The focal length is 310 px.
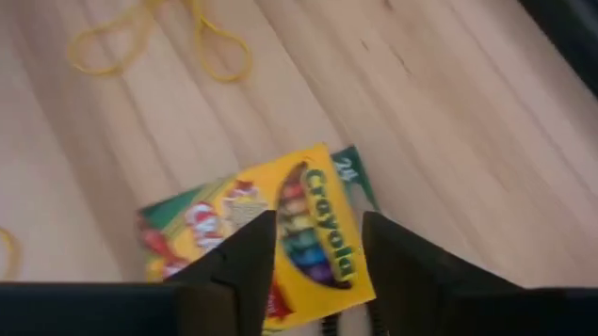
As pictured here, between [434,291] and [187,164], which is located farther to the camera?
[187,164]

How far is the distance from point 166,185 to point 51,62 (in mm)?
109

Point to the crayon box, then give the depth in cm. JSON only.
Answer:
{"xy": [291, 240], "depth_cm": 13.1}

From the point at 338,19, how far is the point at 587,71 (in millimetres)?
140

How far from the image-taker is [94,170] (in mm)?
174

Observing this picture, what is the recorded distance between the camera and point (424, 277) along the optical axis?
0.064 metres

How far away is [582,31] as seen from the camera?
0.541 ft

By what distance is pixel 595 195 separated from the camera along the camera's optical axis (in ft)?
0.527

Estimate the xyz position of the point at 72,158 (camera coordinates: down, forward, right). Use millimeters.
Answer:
(-6, 176, -133)

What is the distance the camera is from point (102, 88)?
0.595ft

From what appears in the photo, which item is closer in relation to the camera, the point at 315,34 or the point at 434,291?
the point at 434,291

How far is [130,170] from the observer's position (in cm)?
17.3

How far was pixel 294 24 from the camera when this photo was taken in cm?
18.1

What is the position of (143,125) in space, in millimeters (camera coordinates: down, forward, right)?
(-25, 177, -91)

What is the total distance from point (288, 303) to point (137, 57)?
165 mm

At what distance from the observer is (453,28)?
177 mm

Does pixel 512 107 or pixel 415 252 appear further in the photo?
pixel 512 107

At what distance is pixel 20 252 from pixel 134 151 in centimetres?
8.6
